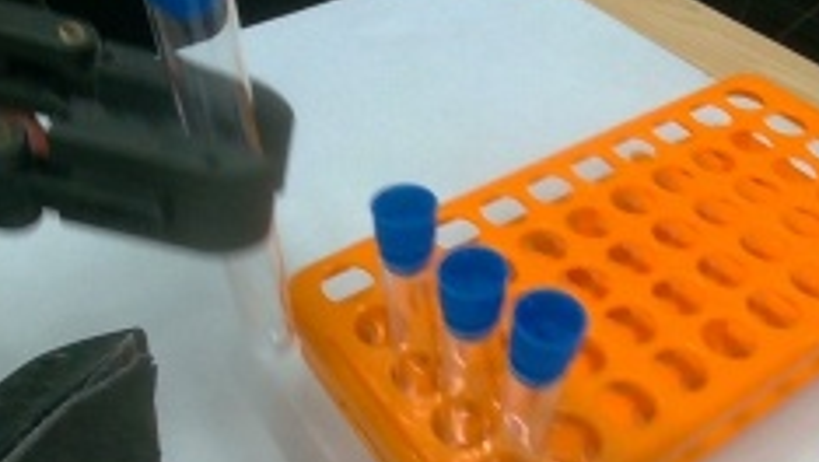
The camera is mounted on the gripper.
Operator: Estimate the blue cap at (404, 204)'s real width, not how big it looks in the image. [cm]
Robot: Maybe 1.4 centimetres.
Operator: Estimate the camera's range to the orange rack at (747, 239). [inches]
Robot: It's about 11.0 inches away.
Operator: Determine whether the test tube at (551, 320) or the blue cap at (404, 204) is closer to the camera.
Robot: Closer: the test tube
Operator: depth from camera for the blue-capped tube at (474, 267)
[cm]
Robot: It's about 17.1 centimetres away.
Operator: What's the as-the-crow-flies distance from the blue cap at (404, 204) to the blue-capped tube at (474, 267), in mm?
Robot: The distance is about 27 millimetres.
